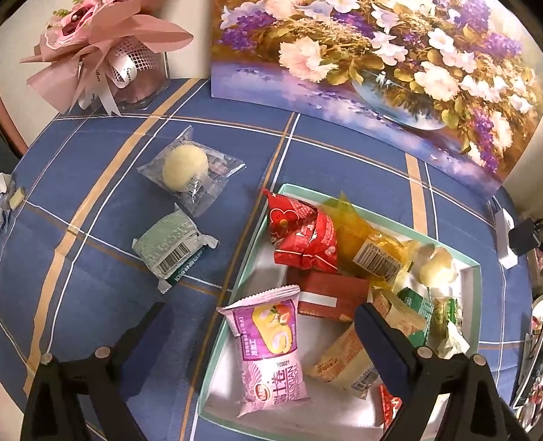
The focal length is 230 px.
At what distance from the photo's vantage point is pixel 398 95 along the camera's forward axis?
268 millimetres

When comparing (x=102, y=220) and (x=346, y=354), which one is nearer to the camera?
(x=346, y=354)

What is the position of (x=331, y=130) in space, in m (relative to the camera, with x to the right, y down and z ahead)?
(0.096, -0.145, 0.333)

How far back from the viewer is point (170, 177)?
23.0 cm

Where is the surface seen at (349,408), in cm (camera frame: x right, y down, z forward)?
(7.8, 17.6, 15.0)

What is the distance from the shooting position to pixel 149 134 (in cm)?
30.3

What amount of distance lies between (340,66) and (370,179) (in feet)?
0.58

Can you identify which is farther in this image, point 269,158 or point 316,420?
point 269,158

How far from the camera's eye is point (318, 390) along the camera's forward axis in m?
0.16

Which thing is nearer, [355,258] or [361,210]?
[355,258]

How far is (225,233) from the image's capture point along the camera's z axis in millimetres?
232

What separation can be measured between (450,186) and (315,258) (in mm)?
328

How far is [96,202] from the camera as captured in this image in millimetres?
238

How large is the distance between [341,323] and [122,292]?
0.22 metres

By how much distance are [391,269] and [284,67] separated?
312mm

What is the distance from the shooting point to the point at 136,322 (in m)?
0.18

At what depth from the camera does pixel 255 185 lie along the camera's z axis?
10.43 inches

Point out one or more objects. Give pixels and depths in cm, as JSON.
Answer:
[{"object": "pink snack packet", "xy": [272, 351], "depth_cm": 14.0}, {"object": "pale green packet", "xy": [173, 245], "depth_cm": 19.2}, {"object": "yellow packet", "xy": [369, 248], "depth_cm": 18.6}]
